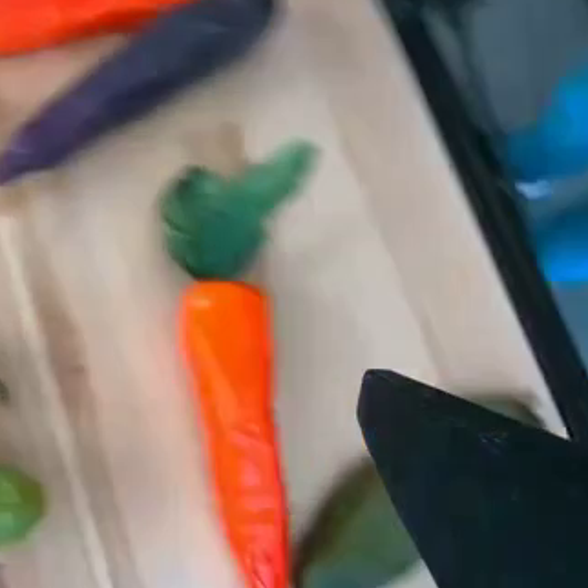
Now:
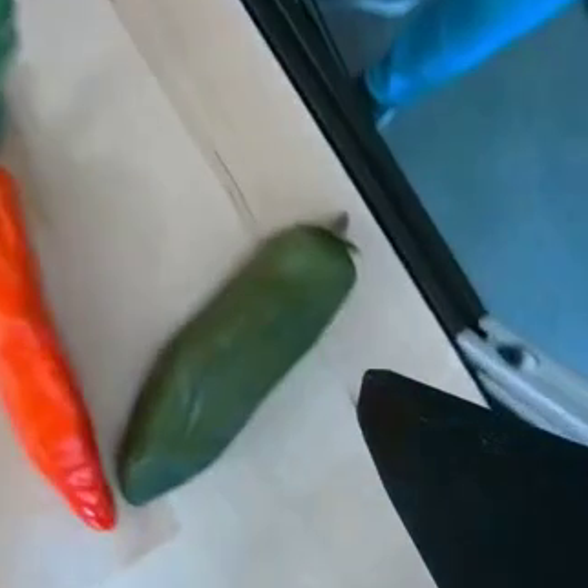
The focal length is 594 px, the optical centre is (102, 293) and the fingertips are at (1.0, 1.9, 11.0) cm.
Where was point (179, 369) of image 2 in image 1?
[377, 489]
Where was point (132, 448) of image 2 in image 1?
[315, 548]
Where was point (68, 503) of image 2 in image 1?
[247, 584]
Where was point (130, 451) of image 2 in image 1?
[313, 551]
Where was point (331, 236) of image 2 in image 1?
[527, 410]
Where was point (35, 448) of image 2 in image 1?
[232, 526]
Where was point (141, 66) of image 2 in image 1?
[372, 230]
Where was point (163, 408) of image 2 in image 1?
[356, 519]
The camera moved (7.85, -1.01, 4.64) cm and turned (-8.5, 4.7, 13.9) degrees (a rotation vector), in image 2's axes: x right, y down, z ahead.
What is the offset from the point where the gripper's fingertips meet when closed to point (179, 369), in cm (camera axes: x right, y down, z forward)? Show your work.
Same point in image 1: (377, 489)
Lens distortion: small
Corrected for the turn = (377, 489) rotated by (8.5, -4.7, -13.9) degrees = (339, 330)
Shift in x = 339 − 179 = 160 px
Pixels from centre = 339 − 102 = 237 px
Depth = (focal length × move right − pixels from centre × move ahead) / shift = (594 × 7.85 − 237 × 4.64) / 160 = (4662.9 − 1099.68) / 160 = 3563.22 / 160 = 22.3 cm
Right of the camera = (x − centre x) × depth / focal length = (179 − 102) × 22.3 / 594 = 2.9 cm
Down from the camera = (y − centre y) × depth / focal length = (369 − 293) × 22.3 / 594 = 2.9 cm
Offset = (right, down, depth) − fingertips = (2.9, 2.9, 22.3) − (1.0, 1.9, 11.0) = (1.9, 1.0, 11.3) cm
Between the fingers? no
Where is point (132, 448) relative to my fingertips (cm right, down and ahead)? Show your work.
Same point in image 1: (315, 548)
Lens distortion: small
Corrected for the turn = (315, 548) rotated by (8.5, -4.7, -13.9) degrees = (294, 397)
Shift in x = 294 − 132 = 162 px
Pixels from centre = 294 − 102 = 192 px
Depth = (focal length × move right − pixels from centre × move ahead) / shift = (594 × 7.85 − 192 × 4.64) / 162 = (4662.9 − 890.88) / 162 = 3772.02 / 162 = 23.3 cm
Right of the camera = (x − centre x) × depth / focal length = (132 − 102) × 23.3 / 594 = 1.2 cm
Down from the camera = (y − centre y) × depth / focal length = (448 − 293) × 23.3 / 594 = 6.1 cm
Offset = (right, down, depth) − fingertips = (1.2, 6.1, 23.3) − (1.0, 1.9, 11.0) = (0.2, 4.2, 12.3) cm
Between the fingers? no
